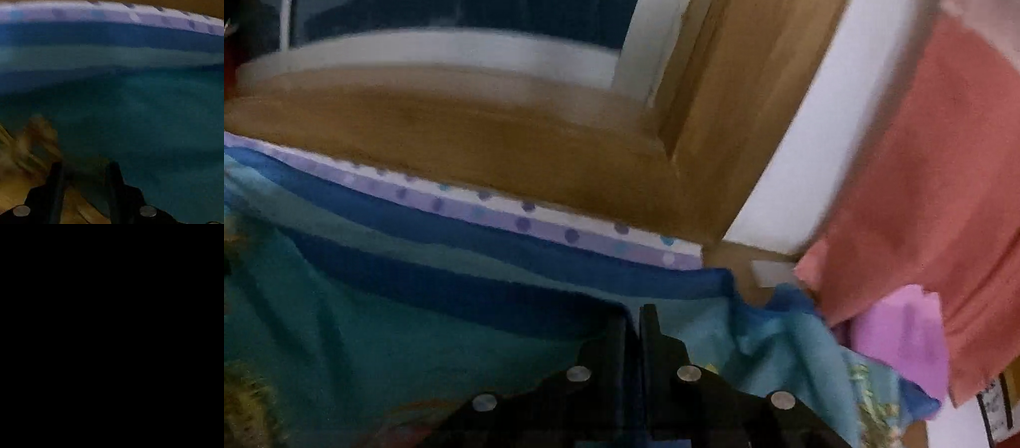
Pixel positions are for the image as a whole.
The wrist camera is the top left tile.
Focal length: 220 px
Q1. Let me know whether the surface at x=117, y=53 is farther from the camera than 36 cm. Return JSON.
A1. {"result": false}

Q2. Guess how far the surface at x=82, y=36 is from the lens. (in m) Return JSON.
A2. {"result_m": 0.16}

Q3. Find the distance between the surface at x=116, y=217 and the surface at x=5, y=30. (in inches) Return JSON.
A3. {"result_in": 6}

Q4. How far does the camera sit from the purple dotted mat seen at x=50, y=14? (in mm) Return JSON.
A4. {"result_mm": 159}

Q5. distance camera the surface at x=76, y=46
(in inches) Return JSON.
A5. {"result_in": 6}

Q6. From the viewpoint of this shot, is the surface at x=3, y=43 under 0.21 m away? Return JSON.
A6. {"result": true}

